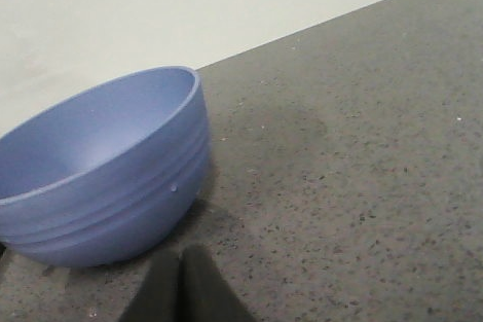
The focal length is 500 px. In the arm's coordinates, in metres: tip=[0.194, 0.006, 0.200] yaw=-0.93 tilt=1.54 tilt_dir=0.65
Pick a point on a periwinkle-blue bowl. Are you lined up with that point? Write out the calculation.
Periwinkle-blue bowl: at (86, 185)
Where the gripper would land, going straight down: below the picture
Error right in the picture ≈ -0.047 m
Error up in the picture ≈ 0.101 m
Picture right, in the arm's axes = (cos(yaw), sin(yaw)) = (cos(-0.93), sin(-0.93)) = (0.598, -0.802)
Picture up, in the arm's axes = (-sin(yaw), cos(yaw)) = (0.802, 0.598)
Move = error right * picture right + error up * picture up = -0.047 * (0.598, -0.802) + 0.101 * (0.802, 0.598) = (0.053, 0.098) m
New position = tip + move = (0.194, 0.006) + (0.053, 0.098) = (0.247, 0.104) m
Length of the move = sqrt(0.053^2 + 0.098^2) = 0.111 m
Lined up (within 0.02 m)? 0.111 >= 0.02, so no
